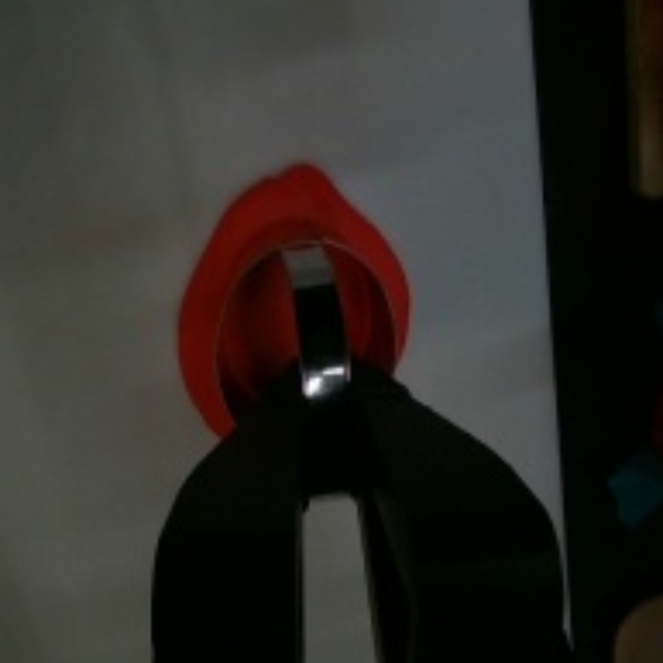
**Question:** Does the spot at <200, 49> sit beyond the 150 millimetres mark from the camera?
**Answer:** yes

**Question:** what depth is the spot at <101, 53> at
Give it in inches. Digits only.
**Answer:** 7.9

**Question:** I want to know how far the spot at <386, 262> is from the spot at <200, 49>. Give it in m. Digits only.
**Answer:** 0.097

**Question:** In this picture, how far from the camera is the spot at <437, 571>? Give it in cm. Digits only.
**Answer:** 7.2

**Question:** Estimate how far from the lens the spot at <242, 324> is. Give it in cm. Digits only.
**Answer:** 21.6

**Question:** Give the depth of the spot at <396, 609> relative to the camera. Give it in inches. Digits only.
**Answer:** 4.2

